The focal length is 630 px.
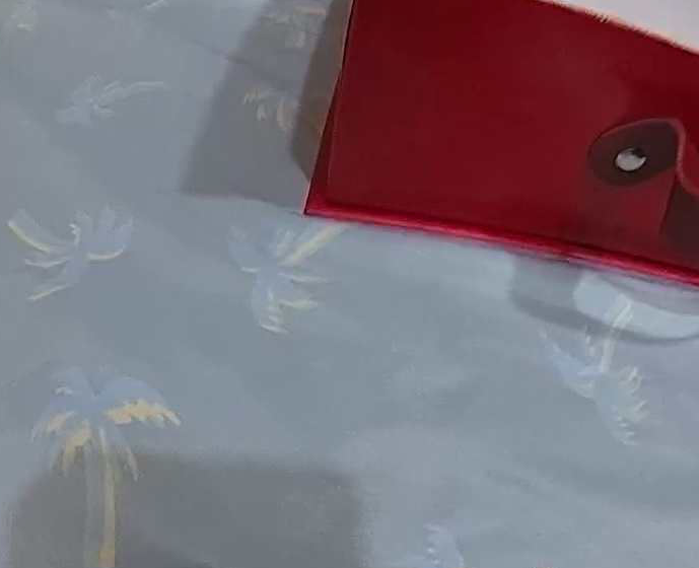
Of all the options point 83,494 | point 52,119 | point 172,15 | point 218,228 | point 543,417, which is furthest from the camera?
point 172,15

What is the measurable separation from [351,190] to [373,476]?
0.330 ft

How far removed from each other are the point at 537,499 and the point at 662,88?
128mm

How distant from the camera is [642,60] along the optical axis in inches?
6.31

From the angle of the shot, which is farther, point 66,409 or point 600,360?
point 600,360

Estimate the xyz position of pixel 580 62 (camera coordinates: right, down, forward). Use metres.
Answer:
(0.063, -0.067, 0.166)

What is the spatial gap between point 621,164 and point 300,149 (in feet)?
0.39

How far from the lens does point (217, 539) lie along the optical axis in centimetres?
14.1

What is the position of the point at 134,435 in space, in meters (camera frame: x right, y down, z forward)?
(-0.059, 0.037, 0.157)

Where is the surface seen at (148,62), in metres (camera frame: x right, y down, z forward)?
(-0.098, -0.109, 0.278)

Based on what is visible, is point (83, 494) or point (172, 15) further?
point (172, 15)

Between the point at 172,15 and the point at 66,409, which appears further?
the point at 172,15

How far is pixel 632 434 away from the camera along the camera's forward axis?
0.563 feet

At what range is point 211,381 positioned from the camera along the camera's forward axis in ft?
0.56

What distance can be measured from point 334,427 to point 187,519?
47mm

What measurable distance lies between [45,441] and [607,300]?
0.19 metres

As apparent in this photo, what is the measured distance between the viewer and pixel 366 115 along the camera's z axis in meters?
0.19

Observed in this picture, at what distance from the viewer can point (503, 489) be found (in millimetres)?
156

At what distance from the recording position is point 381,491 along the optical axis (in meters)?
0.15

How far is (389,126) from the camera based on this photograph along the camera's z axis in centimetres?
19.2

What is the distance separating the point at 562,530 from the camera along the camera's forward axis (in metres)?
0.15

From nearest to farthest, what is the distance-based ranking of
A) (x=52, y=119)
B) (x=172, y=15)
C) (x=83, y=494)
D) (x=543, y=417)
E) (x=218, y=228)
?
1. (x=83, y=494)
2. (x=543, y=417)
3. (x=218, y=228)
4. (x=52, y=119)
5. (x=172, y=15)

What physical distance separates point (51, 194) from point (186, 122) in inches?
2.45
